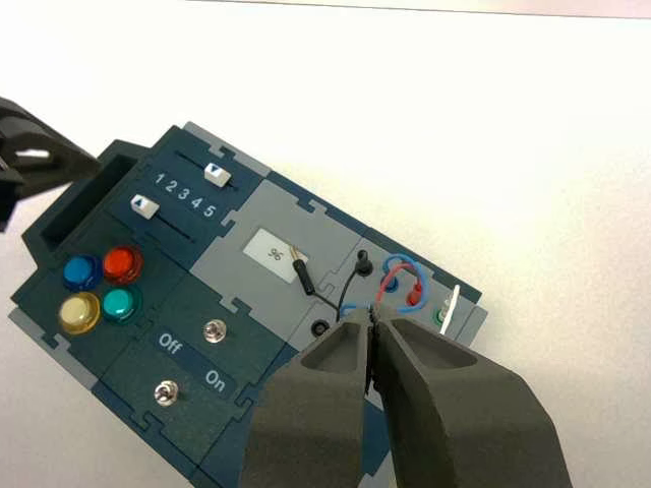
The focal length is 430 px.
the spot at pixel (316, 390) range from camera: 78 millimetres
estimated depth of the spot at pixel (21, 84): 508 millimetres
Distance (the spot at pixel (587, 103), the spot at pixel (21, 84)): 617 millimetres
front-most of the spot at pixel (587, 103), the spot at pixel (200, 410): the spot at pixel (200, 410)
